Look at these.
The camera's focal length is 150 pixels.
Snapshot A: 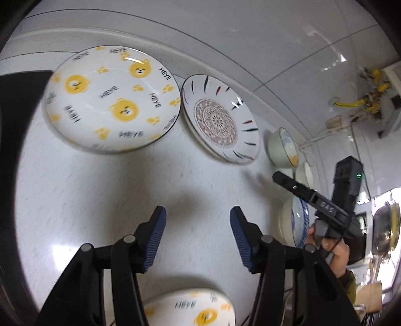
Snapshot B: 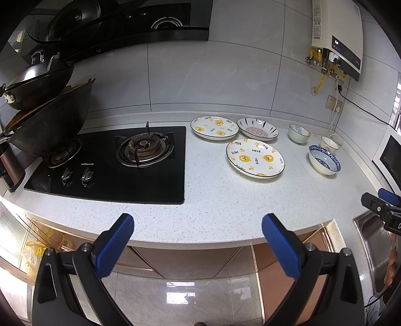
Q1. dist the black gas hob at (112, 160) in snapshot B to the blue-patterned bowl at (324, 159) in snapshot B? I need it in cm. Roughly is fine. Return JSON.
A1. {"result_cm": 82}

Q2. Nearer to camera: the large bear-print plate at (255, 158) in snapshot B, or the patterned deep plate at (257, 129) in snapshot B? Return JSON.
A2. {"result": "large bear-print plate"}

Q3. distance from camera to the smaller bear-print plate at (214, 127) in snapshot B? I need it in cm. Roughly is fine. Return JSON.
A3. {"result_cm": 63}

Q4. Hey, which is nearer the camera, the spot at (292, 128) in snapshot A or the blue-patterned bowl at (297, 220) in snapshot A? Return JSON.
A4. {"result": "blue-patterned bowl at (297, 220) in snapshot A"}

